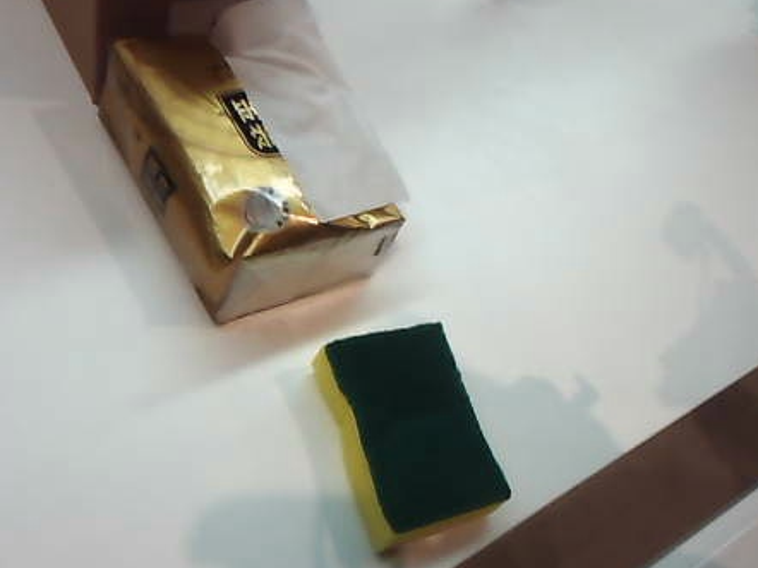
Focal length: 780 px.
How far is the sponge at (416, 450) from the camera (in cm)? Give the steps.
Real size ≈ 10.4 cm
Opposite edges: (373, 334), (444, 526)
Apparent size = √((444 - 373)² + (526 - 334)²) = 205 px
Depth = focal length · real size / apparent size = 780 · 10.4 / 205 = 39.6 cm
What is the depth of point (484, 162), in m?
0.530
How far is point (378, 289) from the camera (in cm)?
44.9
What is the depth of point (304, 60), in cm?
41.7
